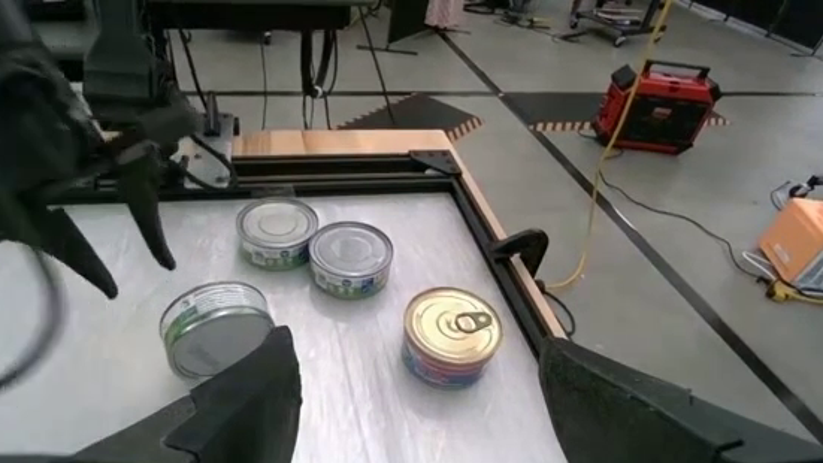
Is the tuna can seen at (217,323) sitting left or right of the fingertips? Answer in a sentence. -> For alignment with the tuna can seen at (217,323), the direction of travel is left.
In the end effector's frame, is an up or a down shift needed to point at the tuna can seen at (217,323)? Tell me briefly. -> Go down.
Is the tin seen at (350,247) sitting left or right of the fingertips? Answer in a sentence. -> For alignment with the tin seen at (350,247), the direction of travel is left.
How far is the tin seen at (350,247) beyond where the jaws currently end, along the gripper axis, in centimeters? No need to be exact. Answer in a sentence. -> The approach depth from the fingertips to the tin seen at (350,247) is about 38 centimeters.
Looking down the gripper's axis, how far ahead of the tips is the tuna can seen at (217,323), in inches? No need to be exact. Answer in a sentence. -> The along-axis distance from the fingertips to the tuna can seen at (217,323) works out to 9 inches.
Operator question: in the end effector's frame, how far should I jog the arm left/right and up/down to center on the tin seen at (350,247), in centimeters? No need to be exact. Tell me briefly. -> You'd move 4 centimeters left and 10 centimeters down.
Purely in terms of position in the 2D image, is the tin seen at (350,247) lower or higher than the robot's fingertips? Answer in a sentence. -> In the 2D image, the tin seen at (350,247) appears higher than the robot's fingertips.
